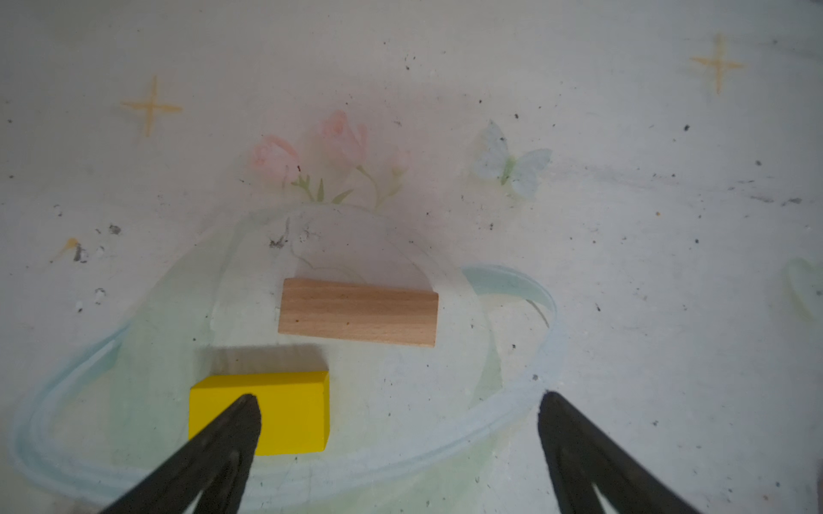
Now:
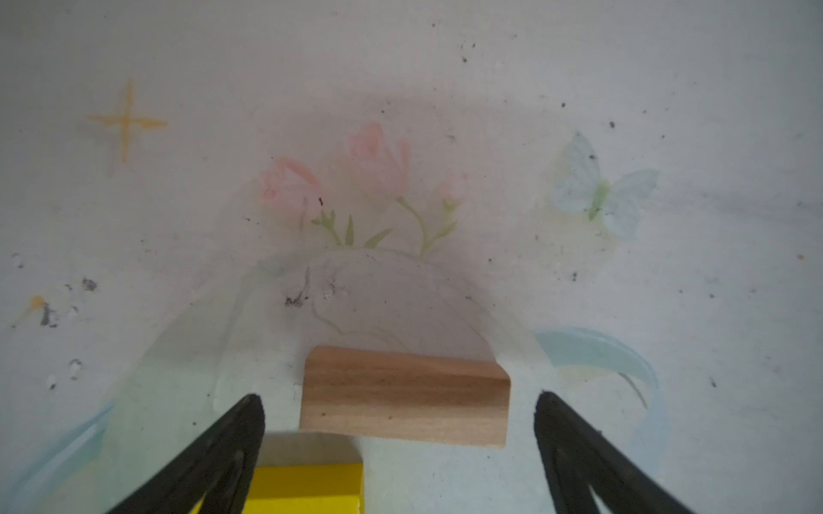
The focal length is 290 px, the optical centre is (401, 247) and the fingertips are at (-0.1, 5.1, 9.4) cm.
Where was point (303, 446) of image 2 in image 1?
[281, 357]
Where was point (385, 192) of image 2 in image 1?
[348, 162]
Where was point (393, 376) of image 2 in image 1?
[350, 292]
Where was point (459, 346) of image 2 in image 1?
[404, 278]
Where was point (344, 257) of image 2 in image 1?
[316, 210]
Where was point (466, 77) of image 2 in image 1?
[409, 80]
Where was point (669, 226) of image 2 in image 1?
[561, 190]
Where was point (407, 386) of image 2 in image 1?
[360, 299]
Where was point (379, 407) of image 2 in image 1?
[339, 315]
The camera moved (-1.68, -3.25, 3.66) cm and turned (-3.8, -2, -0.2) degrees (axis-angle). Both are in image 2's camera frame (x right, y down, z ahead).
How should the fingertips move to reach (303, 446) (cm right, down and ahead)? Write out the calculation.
In image 1: (281, 357)
Lens distortion: small
With the camera's turn undone = (281, 357) rotated by (3.8, 2, 0.2) degrees = (295, 334)
Parallax in y = 334 - 446 = -112 px
Pixels from centre = 334 - 247 = 87 px
Depth = (focal length * move down - pixels from centre * move ahead) / parallax = (290 * (-3.25) - 87 * 3.66) / (-112) = (-942.5 - 318.42) / (-112) = -1260.92 / (-112) = 11.3 cm
Right of the camera ~ -3.8 cm
Down from the camera ~ 7.3 cm
Offset = (right, down, depth) - fingertips = (-3.8, 7.3, 11.3) - (-0.1, 5.1, 9.4) = (-3.7, 2.2, 1.9) cm
Between the fingers? no
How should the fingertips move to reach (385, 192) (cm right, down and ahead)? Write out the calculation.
In image 1: (348, 162)
Lens distortion: small, but non-square pixels can throw off triangulation
Estimated depth ~ 11.8 cm
Right of the camera = (x - centre x) * depth / focal length = (385 - 401) * 11.8 / 290 = -0.7 cm
Down from the camera = (y - centre y) * depth / focal length = (192 - 247) * 11.8 / 290 = -2.2 cm
Offset = (right, down, depth) - fingertips = (-0.7, -2.2, 11.8) - (-0.1, 5.1, 9.4) = (-0.6, -7.3, 2.4) cm
Between the fingers? no
